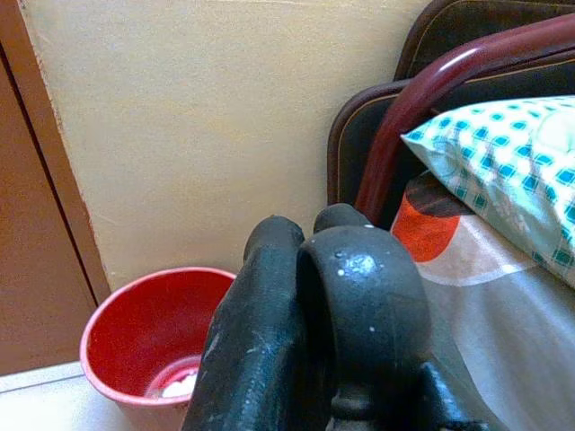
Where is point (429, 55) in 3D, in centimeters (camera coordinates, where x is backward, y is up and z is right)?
(-54.0, 23.2, 21.3)

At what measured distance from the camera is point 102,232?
0.612 m

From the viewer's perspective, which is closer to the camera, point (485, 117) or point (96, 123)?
point (485, 117)

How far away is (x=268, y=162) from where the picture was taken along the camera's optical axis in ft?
1.978

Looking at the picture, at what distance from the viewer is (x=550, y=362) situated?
1.129 ft

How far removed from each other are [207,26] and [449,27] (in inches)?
13.62

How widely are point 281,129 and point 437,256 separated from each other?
298mm

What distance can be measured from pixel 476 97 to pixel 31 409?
0.974 m

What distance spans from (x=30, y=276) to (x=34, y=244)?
0.074 metres

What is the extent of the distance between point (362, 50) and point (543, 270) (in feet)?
1.227

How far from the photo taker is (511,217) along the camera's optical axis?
1.239ft

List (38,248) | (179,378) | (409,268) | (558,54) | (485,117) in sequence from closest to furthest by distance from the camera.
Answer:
(409,268), (485,117), (558,54), (38,248), (179,378)

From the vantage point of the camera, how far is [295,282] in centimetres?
6.6

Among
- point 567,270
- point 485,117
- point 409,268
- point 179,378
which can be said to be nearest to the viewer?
point 409,268

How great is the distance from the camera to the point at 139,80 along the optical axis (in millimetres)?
486

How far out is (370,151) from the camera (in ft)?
1.738

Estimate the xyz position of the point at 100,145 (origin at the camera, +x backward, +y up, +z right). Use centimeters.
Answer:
(-52.5, 9.4, -27.4)

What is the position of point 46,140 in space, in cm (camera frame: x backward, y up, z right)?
(-50.4, 9.7, -33.9)

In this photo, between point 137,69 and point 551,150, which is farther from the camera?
point 137,69

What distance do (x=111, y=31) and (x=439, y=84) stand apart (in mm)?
423

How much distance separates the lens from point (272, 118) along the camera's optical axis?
1.846ft

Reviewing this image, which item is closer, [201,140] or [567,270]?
[567,270]

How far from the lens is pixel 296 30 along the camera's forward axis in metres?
0.499
